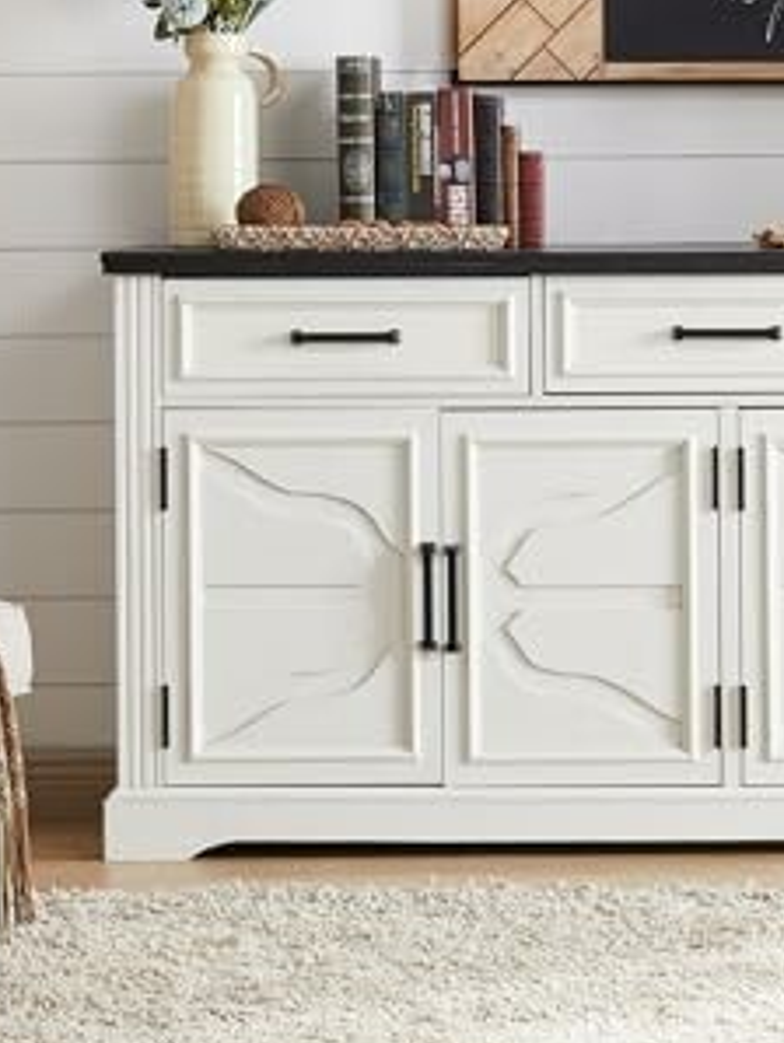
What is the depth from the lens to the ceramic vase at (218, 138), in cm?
434.0
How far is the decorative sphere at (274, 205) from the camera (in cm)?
423.4
